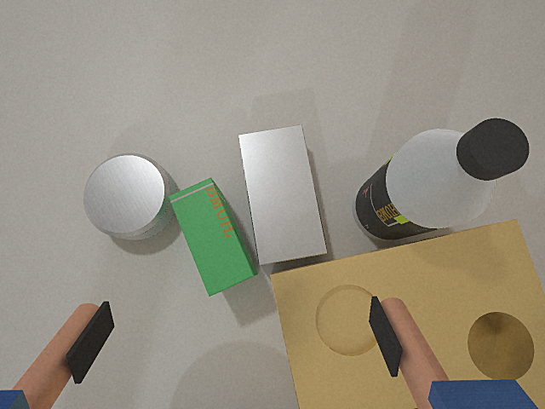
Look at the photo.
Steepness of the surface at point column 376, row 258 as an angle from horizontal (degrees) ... 0
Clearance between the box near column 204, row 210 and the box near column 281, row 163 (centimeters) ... 0.6
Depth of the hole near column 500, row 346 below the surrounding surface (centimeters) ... 4.4
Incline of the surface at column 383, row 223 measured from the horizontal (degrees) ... 90
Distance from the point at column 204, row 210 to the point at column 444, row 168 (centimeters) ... 18.6
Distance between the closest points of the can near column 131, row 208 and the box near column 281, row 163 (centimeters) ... 7.4
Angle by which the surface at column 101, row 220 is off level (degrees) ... 1
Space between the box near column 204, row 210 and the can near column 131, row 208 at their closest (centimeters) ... 1.0
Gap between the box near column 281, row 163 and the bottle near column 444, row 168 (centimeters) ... 4.0
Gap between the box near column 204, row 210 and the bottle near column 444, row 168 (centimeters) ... 11.5
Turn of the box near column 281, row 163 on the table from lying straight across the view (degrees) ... 80
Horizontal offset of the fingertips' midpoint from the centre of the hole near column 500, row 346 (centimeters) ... 18.9
